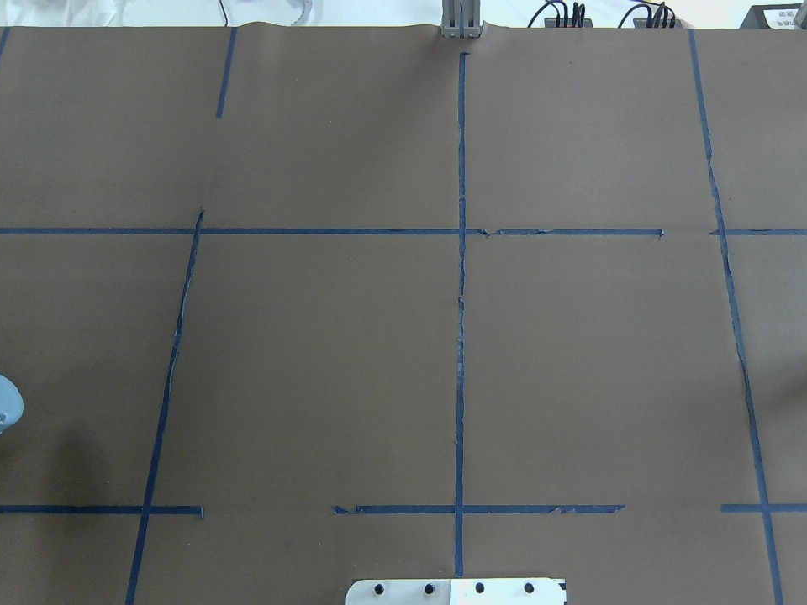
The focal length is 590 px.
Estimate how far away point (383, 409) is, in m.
0.802
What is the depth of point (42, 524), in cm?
74.1
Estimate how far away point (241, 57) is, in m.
1.005
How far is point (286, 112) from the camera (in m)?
0.974
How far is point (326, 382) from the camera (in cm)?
81.5
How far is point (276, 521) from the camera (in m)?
0.748
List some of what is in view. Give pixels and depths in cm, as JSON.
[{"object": "white pedestal column with base", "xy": [412, 591], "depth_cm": 71.0}, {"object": "aluminium frame post", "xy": [460, 18], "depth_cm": 99.0}]
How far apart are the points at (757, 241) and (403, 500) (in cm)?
64.4
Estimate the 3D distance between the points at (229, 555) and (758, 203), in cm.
91.0
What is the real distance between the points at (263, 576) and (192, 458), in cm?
18.1
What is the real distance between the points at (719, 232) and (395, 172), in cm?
51.2
